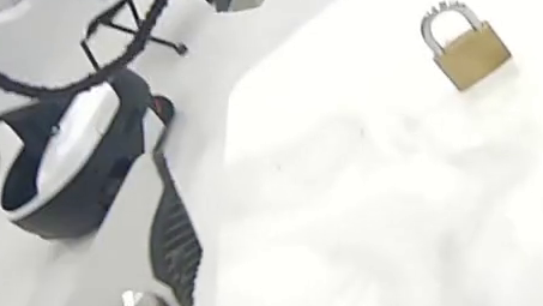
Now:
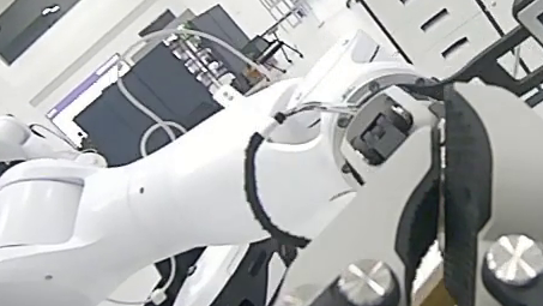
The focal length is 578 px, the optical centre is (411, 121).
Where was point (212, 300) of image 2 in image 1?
[84, 161]
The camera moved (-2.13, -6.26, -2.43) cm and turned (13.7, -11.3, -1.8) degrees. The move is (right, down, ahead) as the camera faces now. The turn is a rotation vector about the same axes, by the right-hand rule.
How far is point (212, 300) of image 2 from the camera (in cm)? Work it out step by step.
Match in image 1: (84, 161)
Lens distortion: too large to triangulate
Depth by eye ~ 222.4 cm
